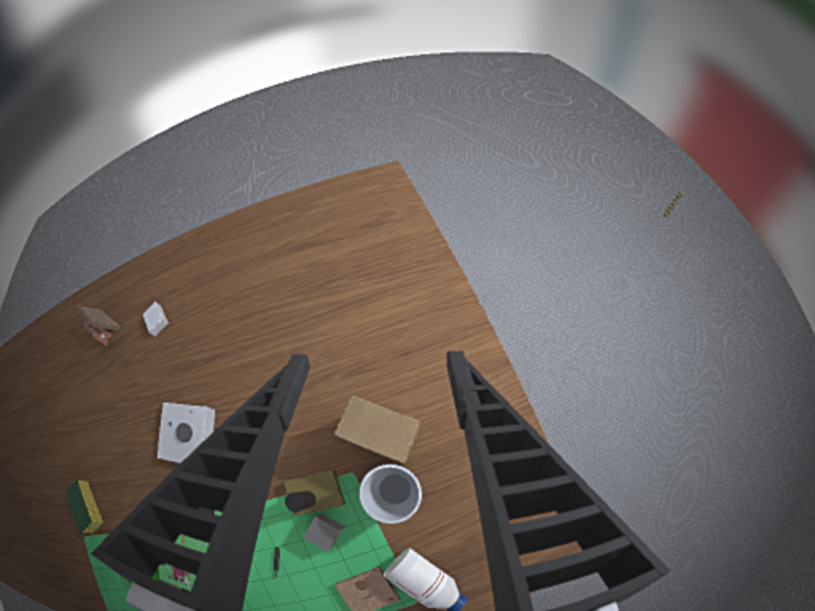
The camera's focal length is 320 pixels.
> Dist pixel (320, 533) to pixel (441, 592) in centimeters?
16.9
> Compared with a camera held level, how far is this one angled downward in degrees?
61
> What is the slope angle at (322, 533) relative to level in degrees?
1
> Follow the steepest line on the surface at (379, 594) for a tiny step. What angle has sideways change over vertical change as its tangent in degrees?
89
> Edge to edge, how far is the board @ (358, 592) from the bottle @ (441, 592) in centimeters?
0.7
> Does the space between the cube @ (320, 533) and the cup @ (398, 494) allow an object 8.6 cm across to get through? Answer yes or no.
no
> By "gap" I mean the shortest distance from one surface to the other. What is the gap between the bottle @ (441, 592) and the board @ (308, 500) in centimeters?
10.3
